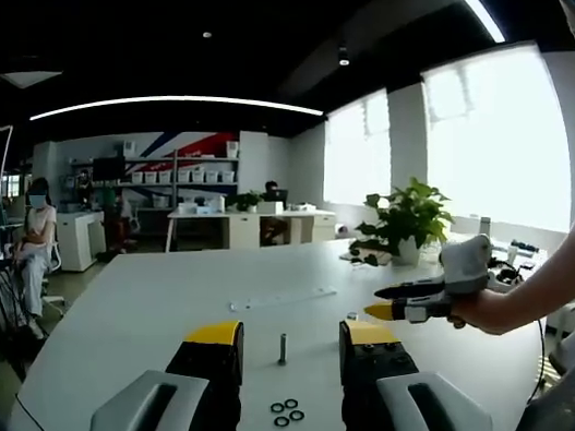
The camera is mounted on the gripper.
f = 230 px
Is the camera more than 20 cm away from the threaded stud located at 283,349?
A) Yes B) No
A)
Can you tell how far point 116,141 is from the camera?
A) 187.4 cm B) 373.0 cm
B)
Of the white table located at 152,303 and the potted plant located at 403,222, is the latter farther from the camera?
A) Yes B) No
A)
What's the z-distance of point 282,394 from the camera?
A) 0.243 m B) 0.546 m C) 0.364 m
A)
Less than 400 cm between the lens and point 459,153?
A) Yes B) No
A)
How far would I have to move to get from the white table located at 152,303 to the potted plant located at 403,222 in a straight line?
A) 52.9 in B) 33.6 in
B)
